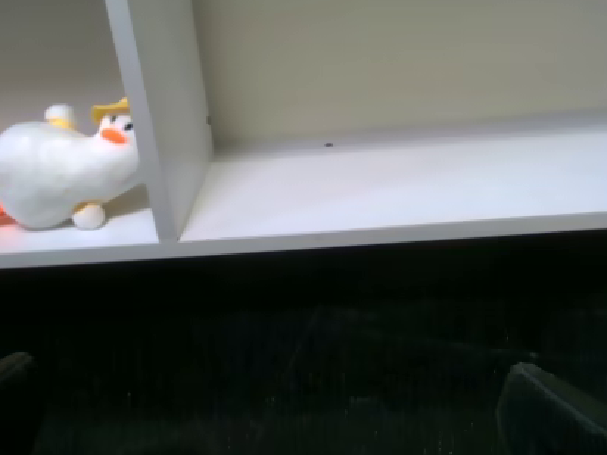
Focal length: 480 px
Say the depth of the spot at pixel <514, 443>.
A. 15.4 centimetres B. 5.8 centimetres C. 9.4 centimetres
C
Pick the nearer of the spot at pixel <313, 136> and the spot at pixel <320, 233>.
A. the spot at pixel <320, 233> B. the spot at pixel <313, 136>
A
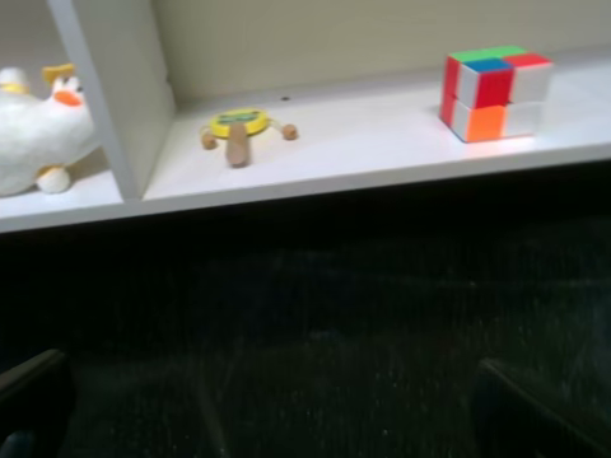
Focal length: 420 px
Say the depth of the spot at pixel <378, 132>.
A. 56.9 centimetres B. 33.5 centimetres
B
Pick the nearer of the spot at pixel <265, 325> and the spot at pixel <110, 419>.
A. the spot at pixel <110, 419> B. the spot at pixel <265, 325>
A
